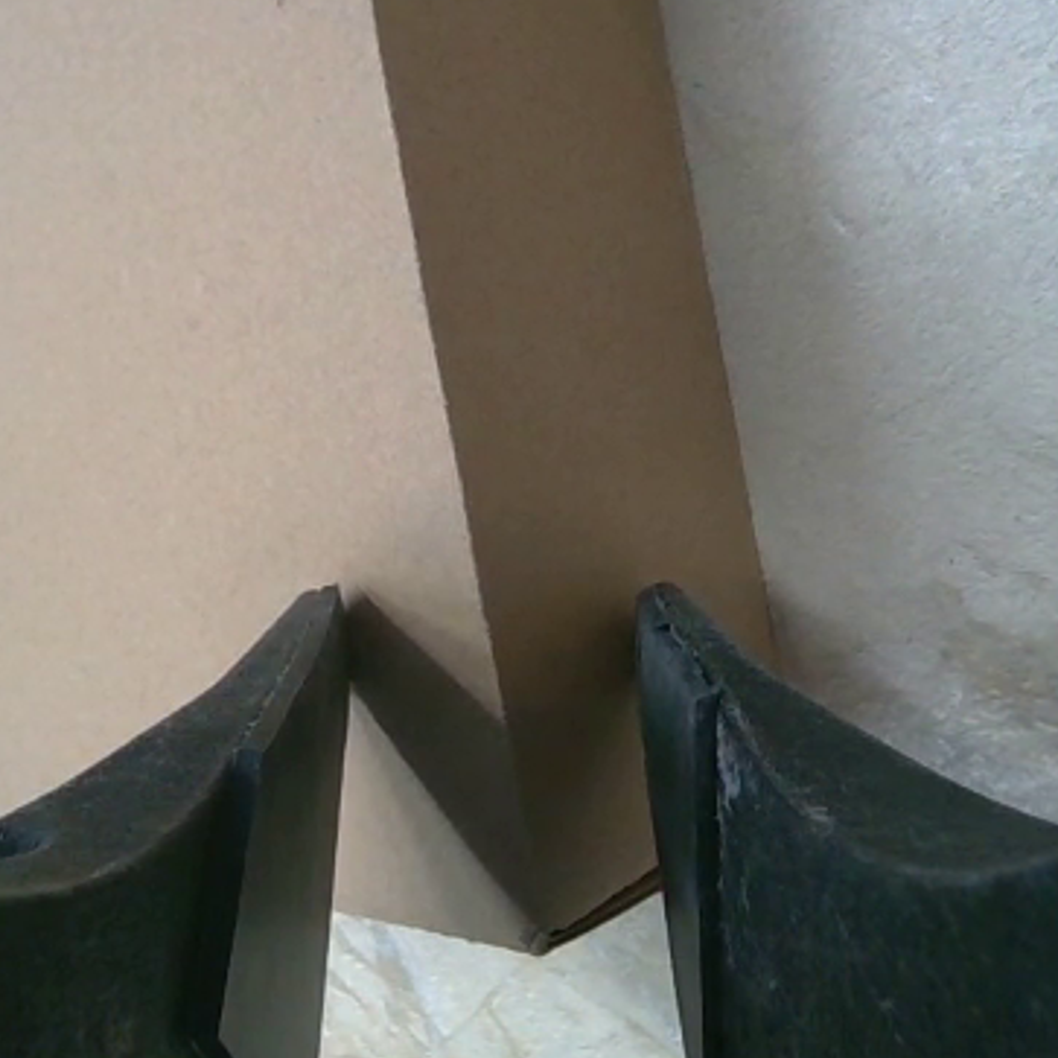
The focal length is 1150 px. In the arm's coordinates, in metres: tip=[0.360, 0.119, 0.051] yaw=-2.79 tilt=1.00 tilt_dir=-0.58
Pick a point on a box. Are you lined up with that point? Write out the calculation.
Box: at (252, 153)
Where the gripper would land if it went straight down: (506, 603)
Offset right in the picture ≈ -0.028 m
Offset up in the picture ≈ 0.058 m
Picture right, in the arm's axes = (cos(yaw), sin(yaw)) = (cos(-2.79), sin(-2.79)) = (-0.939, -0.344)
Picture up, in the arm's axes = (-sin(yaw), cos(yaw)) = (0.344, -0.939)
Move = offset right * picture right + offset up * picture up = -0.028 * (-0.939, -0.344) + 0.058 * (0.344, -0.939) = (0.046, -0.045) m
Goal = tip + move = (0.360, 0.119) + (0.046, -0.045) = (0.406, 0.074) m
Distance to move = sqrt(0.046^2 + (-0.045)^2) = 0.064 m
Lined up (within 0.02 m)? 0.064 >= 0.02, so no
